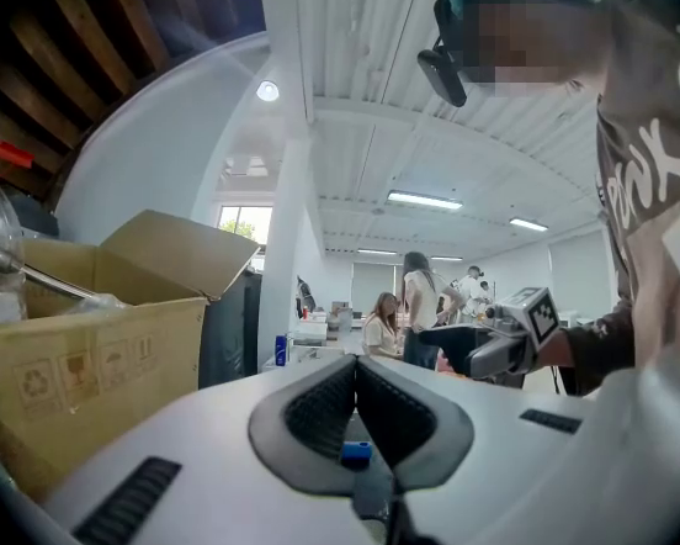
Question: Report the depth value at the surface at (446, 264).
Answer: 4.82 m.

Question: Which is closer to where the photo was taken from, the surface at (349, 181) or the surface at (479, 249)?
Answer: The surface at (349, 181).

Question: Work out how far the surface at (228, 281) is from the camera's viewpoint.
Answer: 0.45 m.

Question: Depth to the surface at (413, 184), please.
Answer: 2.60 m.

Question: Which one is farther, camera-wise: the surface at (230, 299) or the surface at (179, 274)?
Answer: The surface at (230, 299).

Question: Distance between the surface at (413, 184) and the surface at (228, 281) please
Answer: 2.94 m.

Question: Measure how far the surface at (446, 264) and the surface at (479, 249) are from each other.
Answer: 1.01 m.

